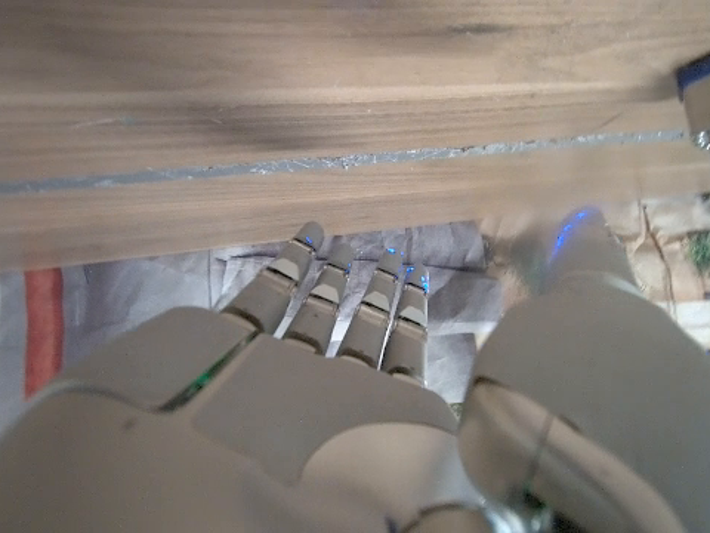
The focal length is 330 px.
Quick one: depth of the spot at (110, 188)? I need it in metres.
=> The camera is 0.257 m from the spot at (110, 188).
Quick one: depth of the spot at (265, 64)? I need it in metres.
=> The camera is 0.153 m from the spot at (265, 64).
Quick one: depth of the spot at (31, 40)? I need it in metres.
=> The camera is 0.131 m from the spot at (31, 40).
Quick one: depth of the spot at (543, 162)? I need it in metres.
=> The camera is 0.318 m from the spot at (543, 162).
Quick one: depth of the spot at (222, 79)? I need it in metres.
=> The camera is 0.159 m from the spot at (222, 79).
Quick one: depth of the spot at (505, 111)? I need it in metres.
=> The camera is 0.216 m from the spot at (505, 111).
